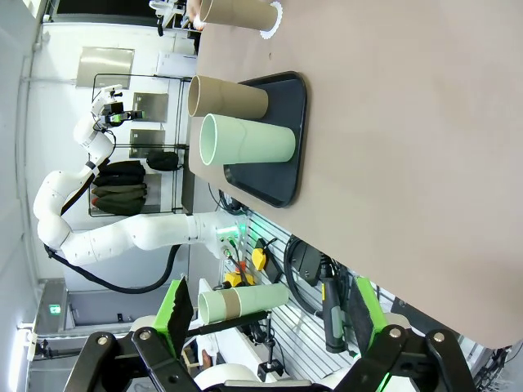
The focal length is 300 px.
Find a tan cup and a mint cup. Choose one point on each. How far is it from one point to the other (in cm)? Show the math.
Tan cup: at (213, 95), depth ~ 54.2 cm
Mint cup: at (231, 140), depth ~ 45.9 cm
Gap in the image plane ~ 12.0 cm
Depth gap = 54.2 - 45.9 = 8.3 cm
Straight-line distance = sqrt(gap in the image plane**2 + depth gap**2) = sqrt(12.0**2 + 8.3**2) = 14.6 cm
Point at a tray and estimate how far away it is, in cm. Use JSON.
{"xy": [271, 183], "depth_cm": 61.0}
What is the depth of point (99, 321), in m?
4.36
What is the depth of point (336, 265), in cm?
64.5
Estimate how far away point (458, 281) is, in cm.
27.3
